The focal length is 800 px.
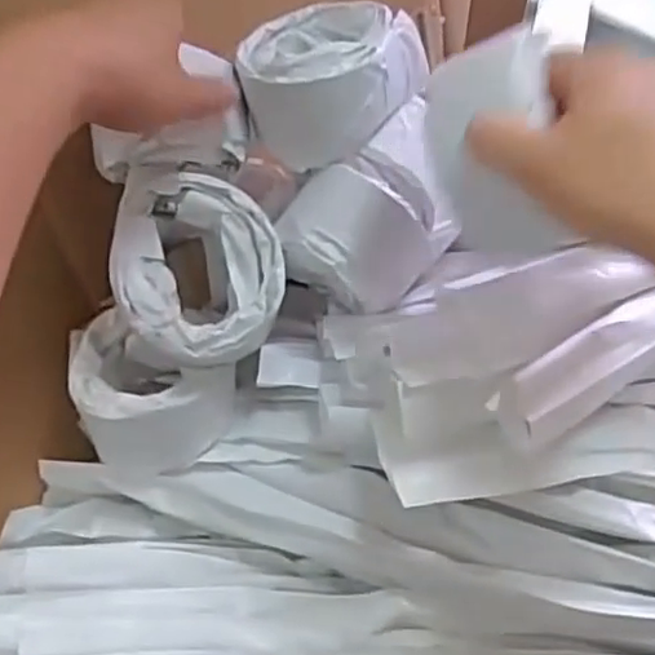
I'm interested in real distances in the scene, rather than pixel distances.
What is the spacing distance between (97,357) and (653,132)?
32.1 cm

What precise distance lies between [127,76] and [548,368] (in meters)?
0.220

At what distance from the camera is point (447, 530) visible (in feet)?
1.360

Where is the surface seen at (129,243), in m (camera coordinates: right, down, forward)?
(-0.103, -0.044, 0.420)

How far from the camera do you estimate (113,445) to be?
1.504ft

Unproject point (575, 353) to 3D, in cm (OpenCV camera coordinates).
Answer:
(11.6, 1.2, 37.0)

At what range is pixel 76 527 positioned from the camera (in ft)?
1.571

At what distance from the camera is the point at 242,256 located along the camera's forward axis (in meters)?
0.421

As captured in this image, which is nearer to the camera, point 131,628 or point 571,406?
point 571,406

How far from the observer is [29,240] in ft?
1.551

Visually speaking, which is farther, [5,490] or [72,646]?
[5,490]

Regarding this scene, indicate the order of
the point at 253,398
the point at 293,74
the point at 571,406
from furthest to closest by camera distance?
the point at 253,398
the point at 293,74
the point at 571,406

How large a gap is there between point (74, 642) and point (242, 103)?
11.84 inches

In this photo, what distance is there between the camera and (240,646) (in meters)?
0.416

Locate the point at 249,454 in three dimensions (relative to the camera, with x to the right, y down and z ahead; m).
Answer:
(-0.043, 0.071, 0.450)

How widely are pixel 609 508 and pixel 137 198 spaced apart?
0.290 meters

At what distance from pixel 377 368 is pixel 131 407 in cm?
13.2

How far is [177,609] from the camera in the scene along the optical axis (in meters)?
0.431

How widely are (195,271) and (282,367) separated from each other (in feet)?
0.260

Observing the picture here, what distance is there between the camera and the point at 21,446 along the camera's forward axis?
48.6 centimetres

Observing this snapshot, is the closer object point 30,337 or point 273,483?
point 273,483

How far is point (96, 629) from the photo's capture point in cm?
42.7

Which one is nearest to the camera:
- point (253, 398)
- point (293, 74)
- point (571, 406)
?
point (571, 406)
